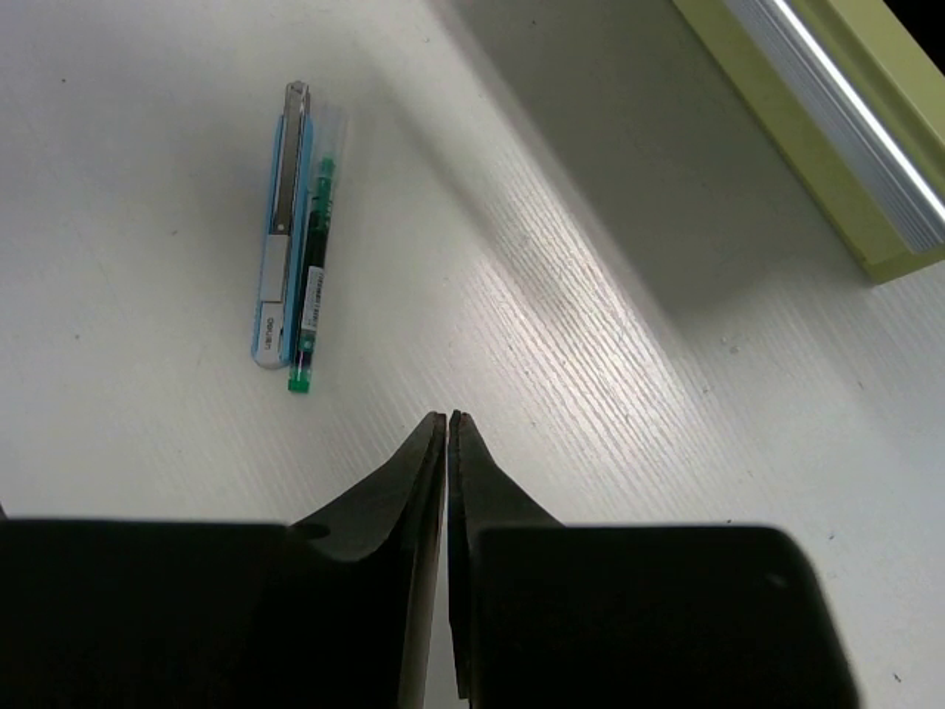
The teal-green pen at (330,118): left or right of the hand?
Left

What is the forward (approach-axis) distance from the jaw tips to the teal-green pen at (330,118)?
Around 193 millimeters

